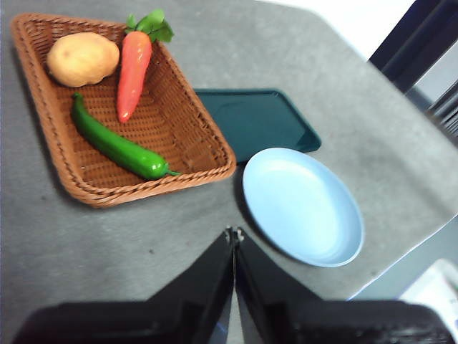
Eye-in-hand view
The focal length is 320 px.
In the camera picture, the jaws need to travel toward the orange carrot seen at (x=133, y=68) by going up.
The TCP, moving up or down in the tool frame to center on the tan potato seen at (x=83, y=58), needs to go 6 cm up.
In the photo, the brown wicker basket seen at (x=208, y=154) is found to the left of the gripper.
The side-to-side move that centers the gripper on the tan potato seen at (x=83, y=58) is 19 cm to the left.
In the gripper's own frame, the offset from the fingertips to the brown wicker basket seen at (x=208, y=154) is 3 cm to the left, 5 cm down and 28 cm forward.
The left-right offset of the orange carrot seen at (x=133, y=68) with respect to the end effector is 14 cm to the left.
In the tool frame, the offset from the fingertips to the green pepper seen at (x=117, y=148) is 13 cm to the left, 3 cm down and 25 cm forward.
